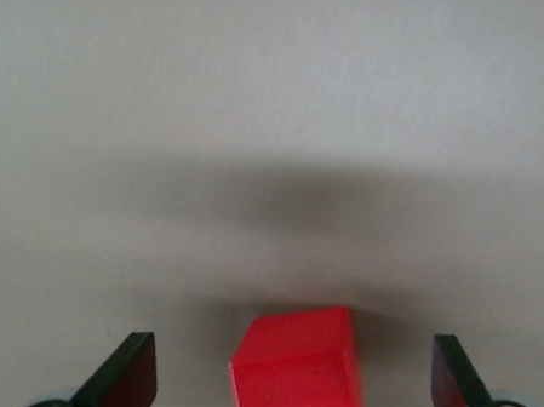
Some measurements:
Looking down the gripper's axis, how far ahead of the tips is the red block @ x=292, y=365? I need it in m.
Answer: 0.023
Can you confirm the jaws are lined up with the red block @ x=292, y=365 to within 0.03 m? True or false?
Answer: True.
